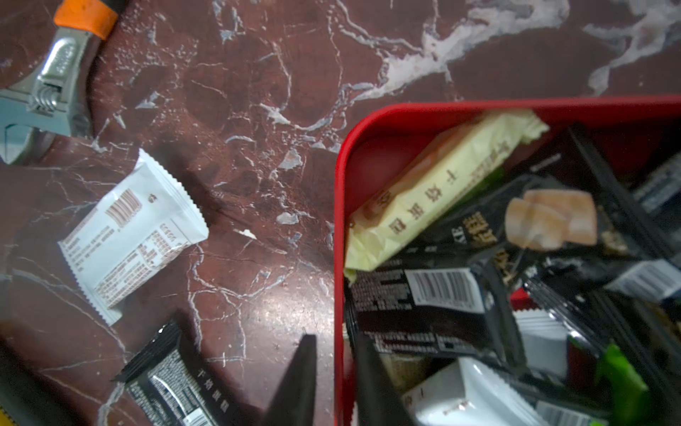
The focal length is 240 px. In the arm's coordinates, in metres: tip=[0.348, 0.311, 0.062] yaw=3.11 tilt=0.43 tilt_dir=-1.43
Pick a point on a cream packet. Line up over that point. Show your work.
Cream packet: pixel (471, 148)
Where the gripper would land: (335, 346)
Gap right in the image ≈ 0.046 m
Gap up in the image ≈ 0.070 m
Image right, in the arm's axes = (cos(yaw), sin(yaw)) = (cos(3.11), sin(3.11)) = (-1.000, 0.032)
Image up, in the arm's axes = (-sin(yaw), cos(yaw)) = (-0.032, -1.000)
Move = gap right × image right + gap up × image up = 0.046 × (-1.000, 0.032) + 0.070 × (-0.032, -1.000) = (-0.048, -0.069) m
Target = tip + move = (0.348, 0.311) + (-0.048, -0.069) = (0.300, 0.242) m
Length of the move = √((-0.048)² + (-0.069)²) = 0.084 m
Lined up already (within 0.02 m)? 0.084 ≥ 0.02, so no
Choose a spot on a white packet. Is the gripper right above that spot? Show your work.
White packet: pixel (145, 220)
Where the gripper would land: (335, 346)
Gap right in the image ≈ -0.108 m
Gap up in the image ≈ 0.044 m
Image right, in the arm's axes = (cos(yaw), sin(yaw)) = (cos(3.11), sin(3.11)) = (-1.000, 0.032)
Image up, in the arm's axes = (-sin(yaw), cos(yaw)) = (-0.032, -1.000)
Move = gap right × image right + gap up × image up = -0.108 × (-1.000, 0.032) + 0.044 × (-0.032, -1.000) = (0.107, -0.047) m
Target = tip + move = (0.348, 0.311) + (0.107, -0.047) = (0.455, 0.264) m
Length of the move = √(0.107² + (-0.047)²) = 0.117 m
Lined up (within 0.02 m)? 0.117 ≥ 0.02, so no
